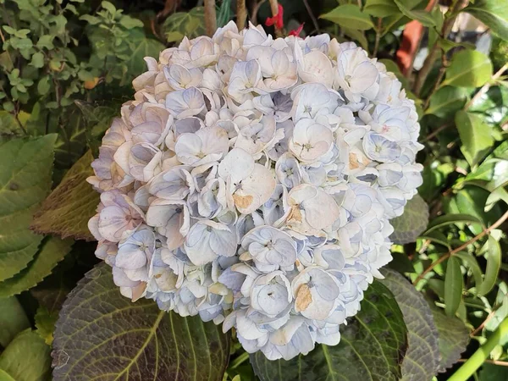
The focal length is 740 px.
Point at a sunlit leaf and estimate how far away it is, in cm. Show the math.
Pixel: (453, 286)
Edges: (451, 315), (454, 256)
Apparent span = sqrt((454 - 451)^2 + (315 - 256)^2) = 59 px
Actual span: about 4.0 cm
Distance from the camera = focal length * actual span / apparent span = 740 * 4.0 / 59 = 50.2 cm
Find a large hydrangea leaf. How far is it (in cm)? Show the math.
Pixel: (69, 204)
Edges: (56, 233), (92, 157)
Apparent span = sqrt((92 - 56)^2 + (233 - 157)^2) = 84 px
Actual span: about 5.2 cm
Distance from the camera = focal length * actual span / apparent span = 740 * 5.2 / 84 = 45.8 cm
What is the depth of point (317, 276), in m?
0.375
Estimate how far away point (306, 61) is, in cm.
39.1
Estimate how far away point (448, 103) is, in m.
0.545
